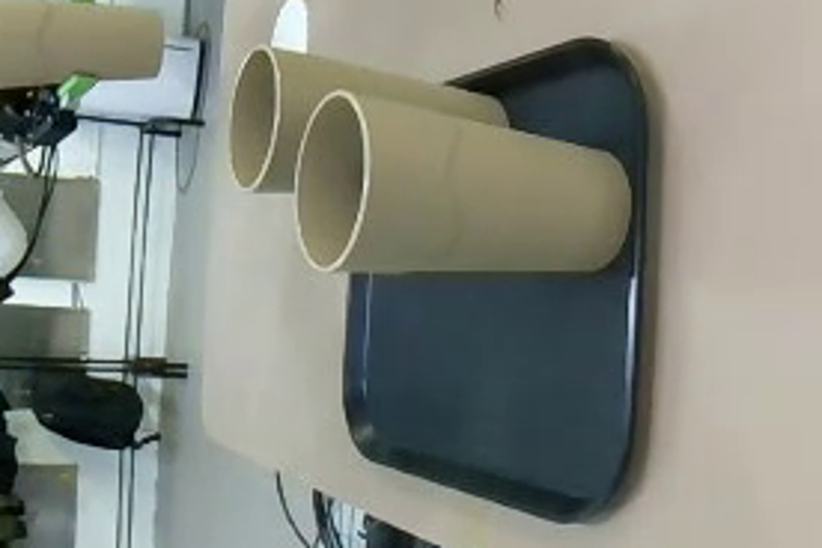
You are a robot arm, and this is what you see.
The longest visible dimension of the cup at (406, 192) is 7 in.
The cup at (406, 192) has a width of 3 in.
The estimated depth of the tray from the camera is 26 in.
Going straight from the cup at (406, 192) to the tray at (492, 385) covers 8 in.
